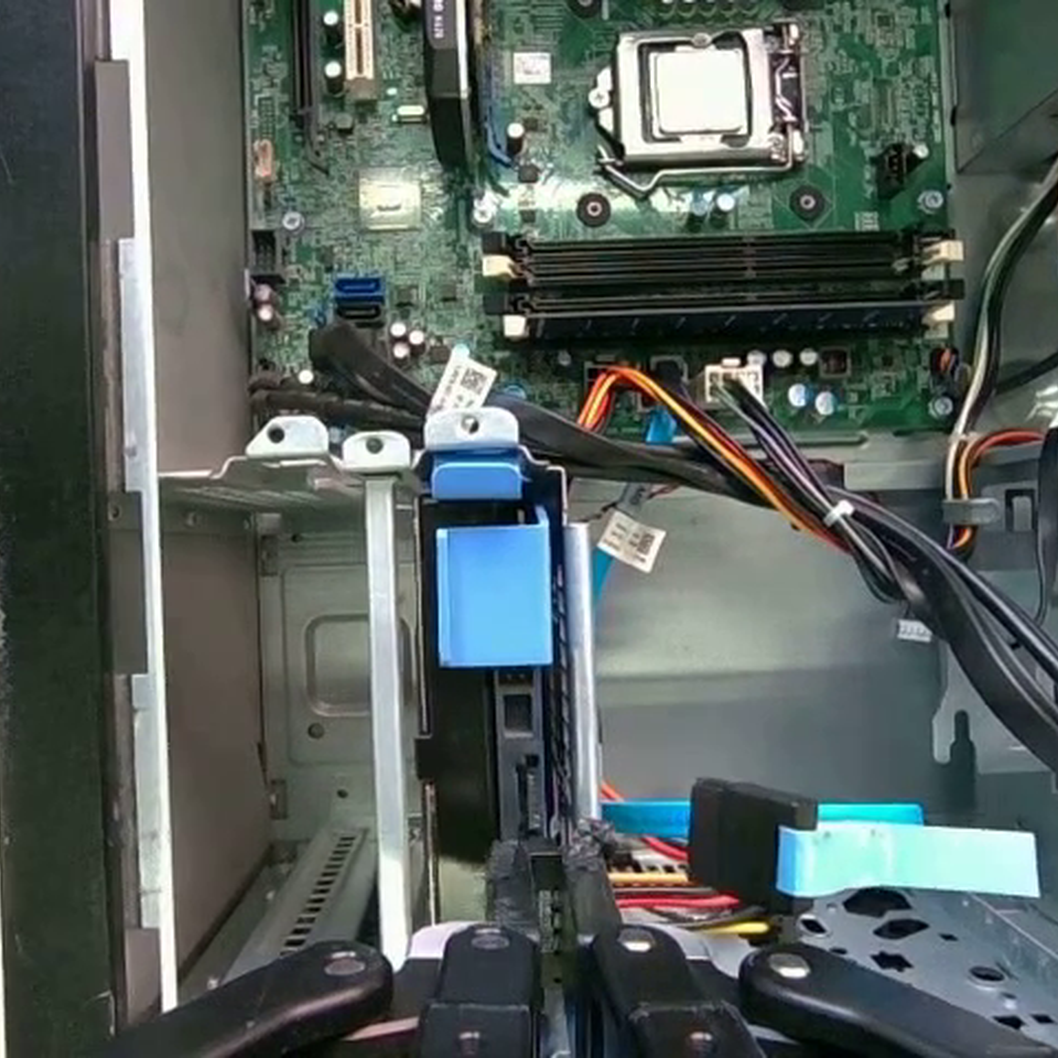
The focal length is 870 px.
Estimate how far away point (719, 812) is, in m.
0.116
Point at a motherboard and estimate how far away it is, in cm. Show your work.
Position in the image: (552, 188)
Edges: (250, 218), (946, 218)
Apparent span = 946 − 250 = 696 px
True span ≈ 24.3 cm
Distance from the camera = focal length × true span / apparent span = 870 × 24.3 / 696 = 30.4 cm
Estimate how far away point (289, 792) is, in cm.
31.2
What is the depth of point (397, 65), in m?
0.302
